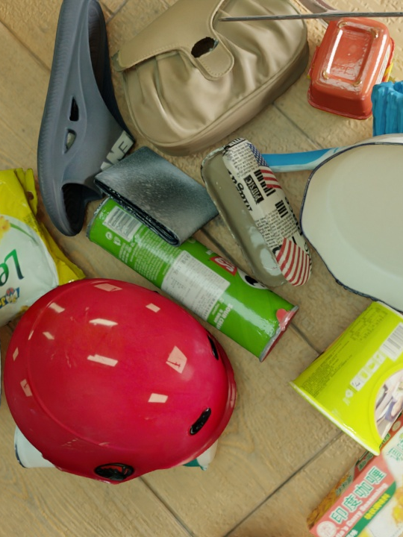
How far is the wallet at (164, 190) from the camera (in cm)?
73.9
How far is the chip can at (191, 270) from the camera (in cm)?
73.8
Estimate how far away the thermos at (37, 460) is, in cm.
76.3
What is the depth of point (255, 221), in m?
0.664
